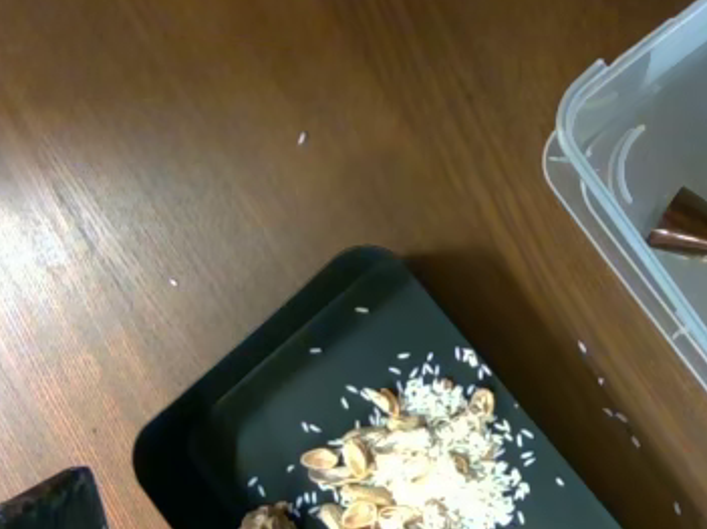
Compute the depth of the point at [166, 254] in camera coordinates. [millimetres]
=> Depth: 389 millimetres.
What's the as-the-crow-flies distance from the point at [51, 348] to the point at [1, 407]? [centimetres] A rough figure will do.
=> That's roughly 5 centimetres.
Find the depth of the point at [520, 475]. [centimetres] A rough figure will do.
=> That's 33 centimetres.
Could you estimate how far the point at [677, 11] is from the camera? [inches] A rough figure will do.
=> Looks like 12 inches.
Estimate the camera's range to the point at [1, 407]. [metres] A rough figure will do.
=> The depth is 0.43 metres.
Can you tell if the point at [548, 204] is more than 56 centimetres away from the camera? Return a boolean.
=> false
